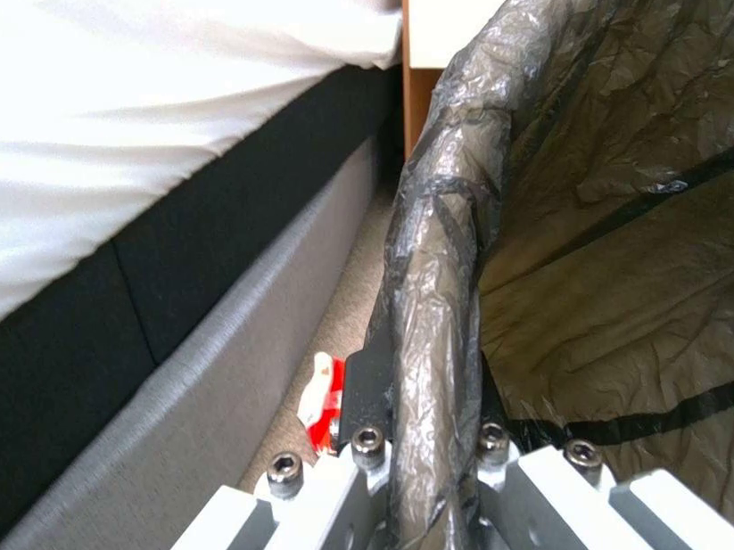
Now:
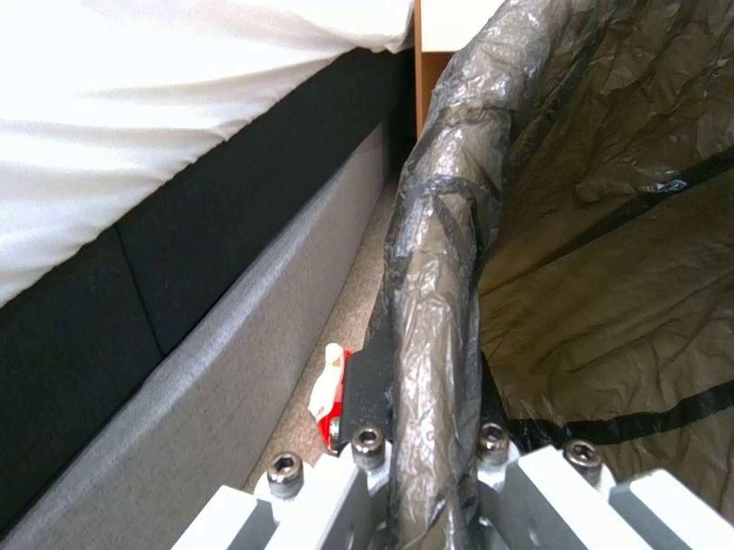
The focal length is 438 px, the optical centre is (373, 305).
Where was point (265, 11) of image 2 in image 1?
[257, 32]
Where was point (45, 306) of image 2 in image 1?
[43, 317]
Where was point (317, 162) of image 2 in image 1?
[308, 176]
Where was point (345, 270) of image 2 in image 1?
[335, 280]
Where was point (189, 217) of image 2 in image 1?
[182, 231]
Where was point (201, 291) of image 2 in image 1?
[193, 302]
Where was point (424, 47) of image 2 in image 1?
[413, 63]
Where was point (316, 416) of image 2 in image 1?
[305, 423]
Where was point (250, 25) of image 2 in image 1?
[242, 46]
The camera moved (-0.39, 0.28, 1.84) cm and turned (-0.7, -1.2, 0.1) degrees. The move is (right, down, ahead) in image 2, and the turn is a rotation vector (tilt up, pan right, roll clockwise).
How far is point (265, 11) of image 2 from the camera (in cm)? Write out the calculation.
Match in image 1: (257, 32)
Lens distortion: small, but non-square pixels can throw off triangulation
Depth: about 48.7 cm
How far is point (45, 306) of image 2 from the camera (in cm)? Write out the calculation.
Match in image 1: (43, 317)
Lens distortion: small
With the camera's turn undone = (43, 317) rotated by (0.7, 1.2, -0.1) degrees = (57, 312)
Disparity in x = 57 - 45 = 12 px
Pixels from centre = 57 - 373 = -316 px
Depth = (focal length * move right - pixels from centre * move ahead) / disparity = (438 * (-0.39) - (-316) * 1.84) / 12 = (-170.82 - (-581.44)) / 12 = 410.62 / 12 = 34.2 cm
